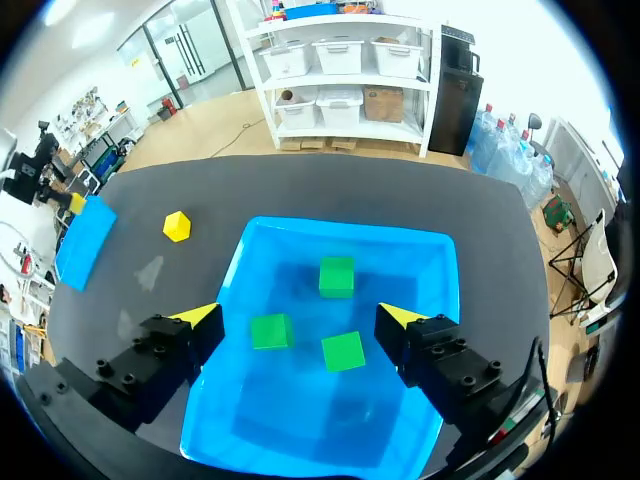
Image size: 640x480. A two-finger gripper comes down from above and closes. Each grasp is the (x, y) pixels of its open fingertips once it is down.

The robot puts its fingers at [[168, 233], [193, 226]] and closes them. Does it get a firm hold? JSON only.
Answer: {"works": true}

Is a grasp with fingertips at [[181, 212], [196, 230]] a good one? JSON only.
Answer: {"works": false, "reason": "slips"}

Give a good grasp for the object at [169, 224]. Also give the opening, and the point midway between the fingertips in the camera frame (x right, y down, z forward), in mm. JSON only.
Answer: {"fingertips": [[170, 251], [191, 209]], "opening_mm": 76, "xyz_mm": [-191, -5, 280]}

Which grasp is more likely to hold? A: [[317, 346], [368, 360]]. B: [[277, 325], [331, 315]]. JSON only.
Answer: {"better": "A", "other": "misses"}

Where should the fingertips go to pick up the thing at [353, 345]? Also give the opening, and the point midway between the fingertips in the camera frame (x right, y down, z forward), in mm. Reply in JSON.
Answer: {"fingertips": [[315, 357], [372, 345]], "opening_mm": 51, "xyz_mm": [32, 104, 162]}

